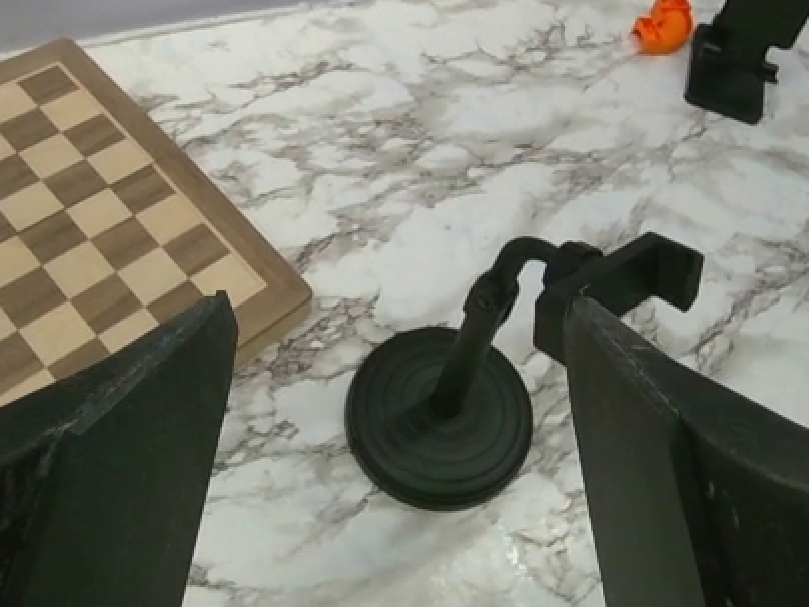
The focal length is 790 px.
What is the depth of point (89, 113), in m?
0.537
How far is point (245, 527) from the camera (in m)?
0.417
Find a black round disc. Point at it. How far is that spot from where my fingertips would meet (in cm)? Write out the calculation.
Where the fingertips would meet: at (398, 319), depth ≈ 14.9 cm
Black round disc: at (437, 461), depth ≈ 44.1 cm
Forward = object depth - fingertip depth = 44.1 - 14.9 = 29.2 cm
Right of the fingertips ≈ 1.0 cm
Down from the fingertips ≈ 11.7 cm
Straight-line distance = √(forward² + right² + down²) = √(29.2² + 1.0² + 11.7²) = 31.5 cm
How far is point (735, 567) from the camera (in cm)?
6.9
